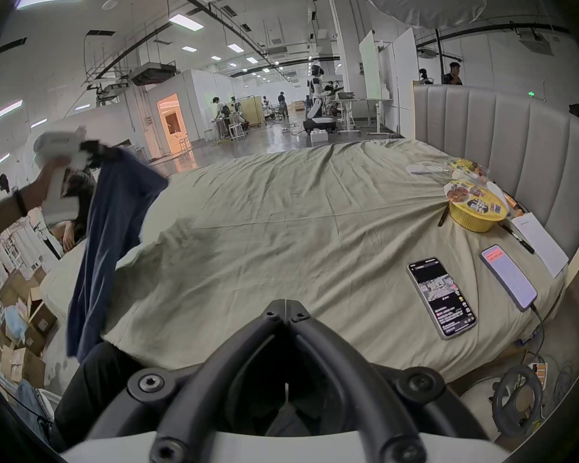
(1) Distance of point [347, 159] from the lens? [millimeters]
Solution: 791 mm.
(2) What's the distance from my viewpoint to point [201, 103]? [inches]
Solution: 210.7 in.
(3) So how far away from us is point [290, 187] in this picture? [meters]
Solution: 0.640 m.
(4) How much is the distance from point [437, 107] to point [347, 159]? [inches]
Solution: 23.0 in.
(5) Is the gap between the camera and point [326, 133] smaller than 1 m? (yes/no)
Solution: No.
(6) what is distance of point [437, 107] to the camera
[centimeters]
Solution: 65.5 cm.
